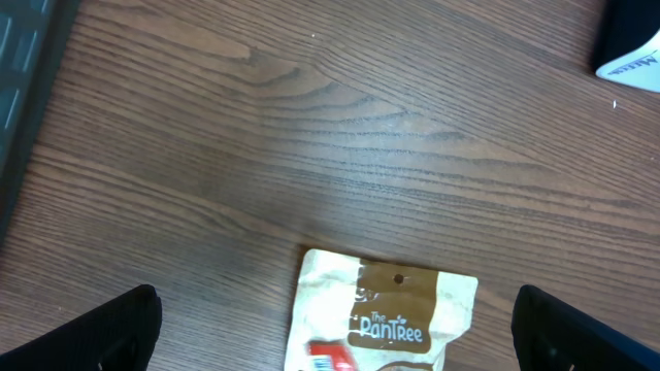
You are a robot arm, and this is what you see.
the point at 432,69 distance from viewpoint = 0.274 metres
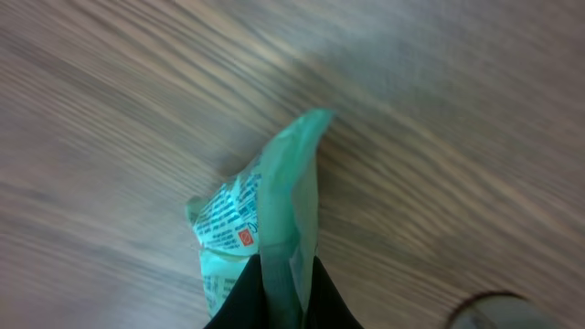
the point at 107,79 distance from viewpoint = 0.180 metres
